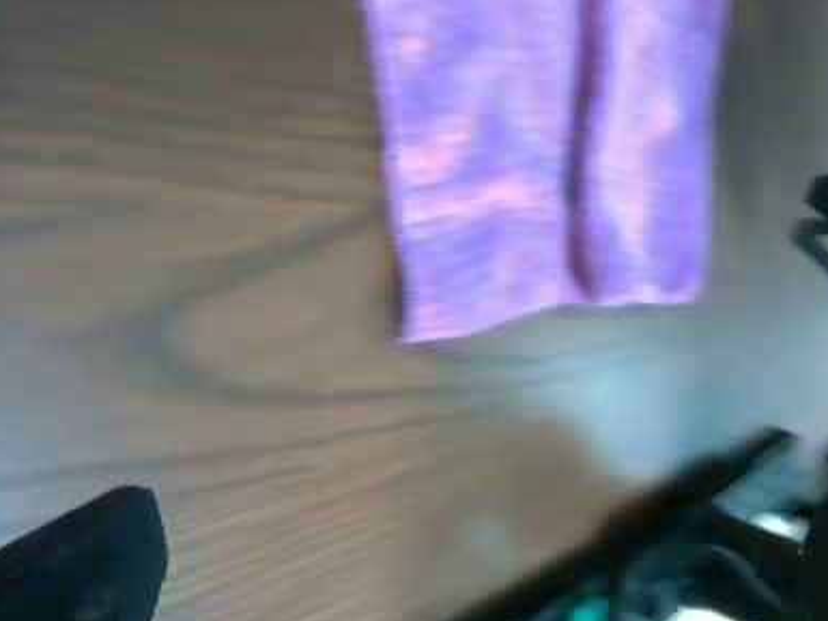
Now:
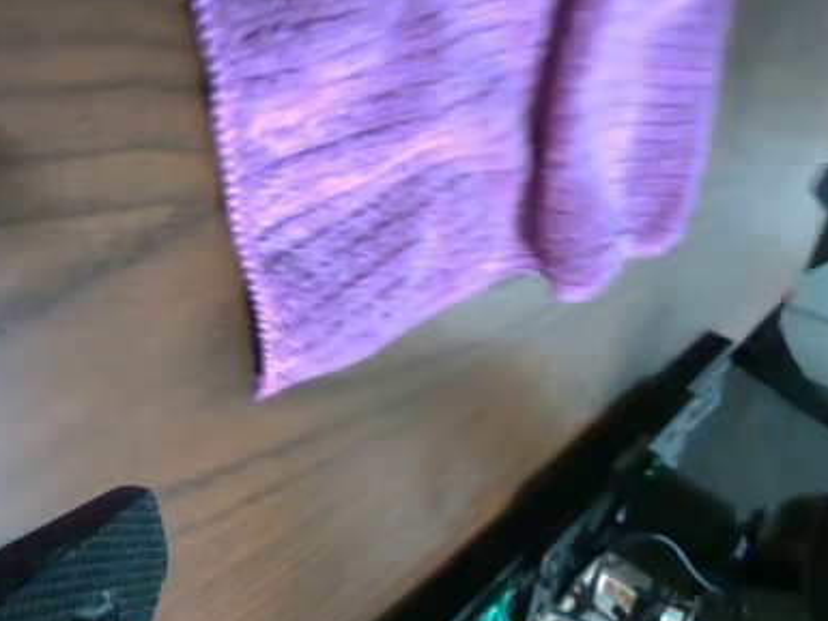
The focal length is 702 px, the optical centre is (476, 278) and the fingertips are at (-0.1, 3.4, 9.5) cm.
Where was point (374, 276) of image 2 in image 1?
[471, 271]
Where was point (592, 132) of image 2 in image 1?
[609, 197]
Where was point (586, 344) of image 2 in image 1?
[639, 395]
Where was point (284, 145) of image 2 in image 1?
[418, 179]
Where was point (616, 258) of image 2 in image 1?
[641, 299]
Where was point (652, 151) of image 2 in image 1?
[663, 224]
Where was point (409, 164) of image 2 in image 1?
[489, 205]
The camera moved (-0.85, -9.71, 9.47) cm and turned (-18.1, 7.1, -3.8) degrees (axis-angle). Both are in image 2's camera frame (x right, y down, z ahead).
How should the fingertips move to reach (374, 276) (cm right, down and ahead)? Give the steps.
Match in image 1: (471, 271)
Lens distortion: small
Without the rotation = (471, 271) rotated by (18.1, -7.1, 3.8) degrees = (388, 36)
Disparity in y = 36 − 276 = -240 px
Pixels from centre = 36 − 278 = -242 px
Depth = (focal length × move down − pixels from centre × move ahead) ÷ disparity = (702 × (-9.71) − (-242) × 9.47) ÷ (-240) = (-6816.42 − (-2291.74)) ÷ (-240) = -4524.68 ÷ (-240) = 18.9 cm
Right of the camera = (x − centre x) × depth ÷ focal length = (374 − 476) × 18.9 ÷ 702 = -2.7 cm
Down from the camera = (y − centre y) × depth ÷ focal length = (276 − 278) × 18.9 ÷ 702 = -0.1 cm
From the fingertips = (right, down, depth) − fingertips = (-2.7, -0.1, 18.9) − (-0.1, 3.4, 9.5) = (-2.6, -3.5, 9.4) cm
If I closed now, would that point be between the fingertips? no
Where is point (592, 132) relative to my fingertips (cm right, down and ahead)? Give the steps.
Match in image 1: (609, 197)
Lens distortion: small
Without the rotation = (609, 197) rotated by (18.1, -7.1, 3.8) degrees = (541, -34)
Disparity in y = -34 − 132 = -166 px
Pixels from centre = -34 − 278 = -312 px
Depth = (focal length × move down − pixels from centre × move ahead) ÷ disparity = (702 × (-9.71) − (-312) × 9.47) ÷ (-166) = (-6816.42 − (-2954.64)) ÷ (-166) = -3861.78 ÷ (-166) = 23.3 cm
Right of the camera = (x − centre x) × depth ÷ focal length = (592 − 476) × 23.3 ÷ 702 = 3.9 cm
Down from the camera = (y − centre y) × depth ÷ focal length = (132 − 278) × 23.3 ÷ 702 = -4.8 cm
From the fingertips = (right, down, depth) − fingertips = (3.9, -4.8, 23.3) − (-0.1, 3.4, 9.5) = (4.0, -8.2, 13.8) cm
If I closed now, would that point be between the fingertips? no
